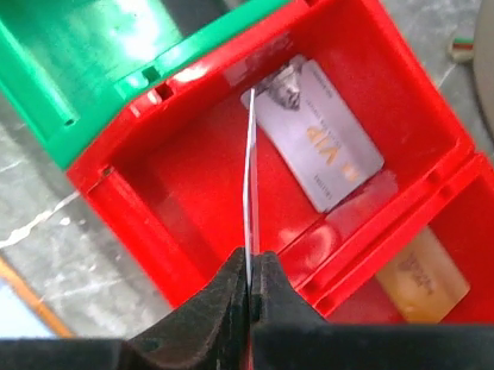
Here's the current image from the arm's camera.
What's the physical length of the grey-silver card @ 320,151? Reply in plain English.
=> I make the grey-silver card @ 320,151 about 9.1 cm.
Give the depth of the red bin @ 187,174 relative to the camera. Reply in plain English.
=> Estimated at 28.4 cm.
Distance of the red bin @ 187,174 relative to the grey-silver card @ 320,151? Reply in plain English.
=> 8.7 cm
